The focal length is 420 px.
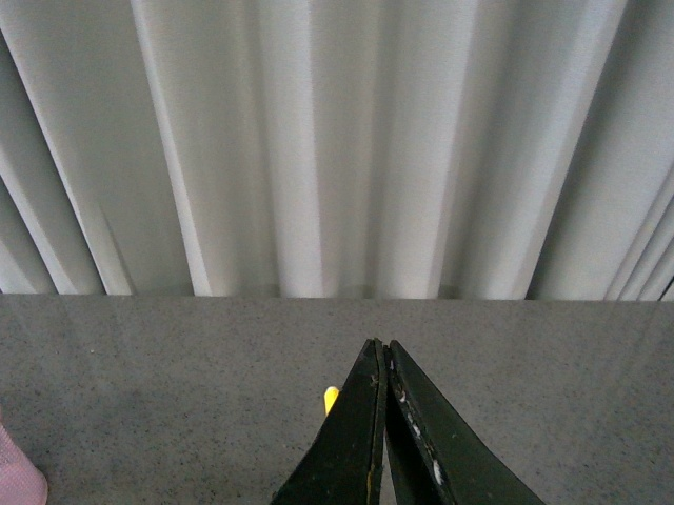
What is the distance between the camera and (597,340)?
49.1 cm

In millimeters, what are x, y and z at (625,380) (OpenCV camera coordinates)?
(303, 130, 438)

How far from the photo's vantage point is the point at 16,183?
44.4 cm

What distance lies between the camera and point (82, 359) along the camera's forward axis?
0.462 metres

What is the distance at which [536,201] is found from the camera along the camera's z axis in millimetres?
465

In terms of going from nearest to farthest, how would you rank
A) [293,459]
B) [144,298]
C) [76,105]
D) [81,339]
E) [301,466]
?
1. [301,466]
2. [293,459]
3. [76,105]
4. [81,339]
5. [144,298]

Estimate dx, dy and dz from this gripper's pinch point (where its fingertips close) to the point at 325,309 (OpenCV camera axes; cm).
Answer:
(-2.3, 4.5, 44.2)

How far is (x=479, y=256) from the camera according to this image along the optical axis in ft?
1.845

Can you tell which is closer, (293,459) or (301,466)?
(301,466)

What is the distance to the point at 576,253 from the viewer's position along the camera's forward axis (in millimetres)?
530

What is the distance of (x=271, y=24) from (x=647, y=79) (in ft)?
1.205

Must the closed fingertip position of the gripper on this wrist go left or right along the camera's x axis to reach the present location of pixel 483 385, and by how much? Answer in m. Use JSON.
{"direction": "right", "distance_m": 0.144}

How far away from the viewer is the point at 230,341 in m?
0.488

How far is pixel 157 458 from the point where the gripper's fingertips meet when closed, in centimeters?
34.3

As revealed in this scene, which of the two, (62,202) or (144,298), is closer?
(62,202)

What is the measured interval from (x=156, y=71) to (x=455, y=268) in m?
0.436

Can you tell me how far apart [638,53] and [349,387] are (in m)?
0.489

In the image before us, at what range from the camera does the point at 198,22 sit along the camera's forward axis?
1.315ft

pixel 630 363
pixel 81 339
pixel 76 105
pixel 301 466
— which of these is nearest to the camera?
pixel 301 466

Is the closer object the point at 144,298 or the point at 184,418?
the point at 184,418

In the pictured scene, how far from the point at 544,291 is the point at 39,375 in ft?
2.074

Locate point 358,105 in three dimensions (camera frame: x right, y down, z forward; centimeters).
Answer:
(2.3, -17.0, 46.7)

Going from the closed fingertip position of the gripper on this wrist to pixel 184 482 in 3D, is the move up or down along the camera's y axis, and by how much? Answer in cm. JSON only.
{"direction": "down", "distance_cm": 16.3}

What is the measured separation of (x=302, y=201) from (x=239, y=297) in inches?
6.71

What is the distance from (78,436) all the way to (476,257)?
0.493m

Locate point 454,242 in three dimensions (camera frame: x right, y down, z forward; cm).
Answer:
(15.8, -2.1, 56.6)

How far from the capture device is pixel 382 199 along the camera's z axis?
0.531 meters
